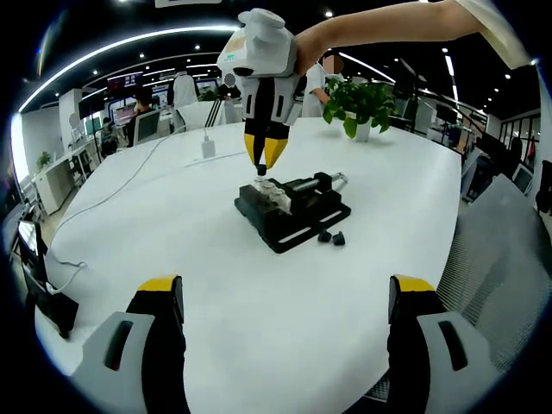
<question>Which of point 313,90 and point 386,334 is at the front, depth-wise?</question>
<answer>Point 386,334.</answer>
<question>Give an estimate of the distance between point 189,138 and point 313,90. A rough figure will do.</question>
<answer>Straight line: 1268 millimetres.</answer>
<question>Point 361,266 to point 386,334, how far? A rough figure will do.</question>
<answer>It comes to 92 millimetres.</answer>
